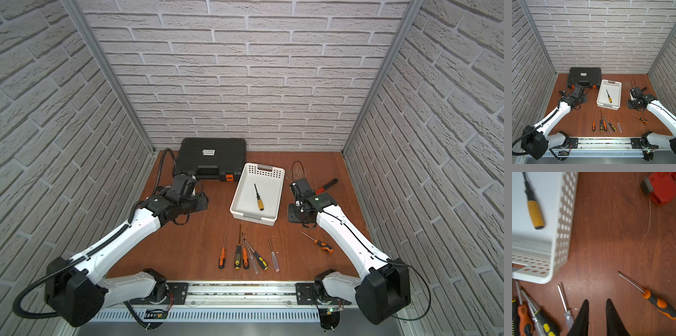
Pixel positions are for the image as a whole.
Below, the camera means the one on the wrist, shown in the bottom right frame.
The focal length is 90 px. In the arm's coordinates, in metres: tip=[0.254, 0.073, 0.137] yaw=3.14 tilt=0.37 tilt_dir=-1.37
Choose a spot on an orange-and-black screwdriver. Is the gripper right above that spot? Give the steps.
Orange-and-black screwdriver: at (660, 304)
Spot straight below the gripper: (601, 268)
Gap right in the picture: about 0.133 m
Gap up in the picture: about -0.072 m
Picture right, in the arm's axes = (cos(yaw), sin(yaw)) = (cos(3.14), sin(3.14)) = (-1.000, 0.002)
Picture up, in the arm's axes = (-sin(yaw), cos(yaw)) = (-0.002, -1.000)
Move = gap right * picture right + gap up * picture up = 0.133 * (-1.000, 0.002) + (-0.072) * (-0.002, -1.000) = (-0.133, 0.072) m
Goal = tip + move = (0.254, 0.073) + (-0.133, 0.072) = (0.121, 0.145) m
Distance to move = sqrt((-0.133)^2 + 0.072^2) = 0.151 m
Lined up (within 0.02 m)? 0.151 >= 0.02, so no
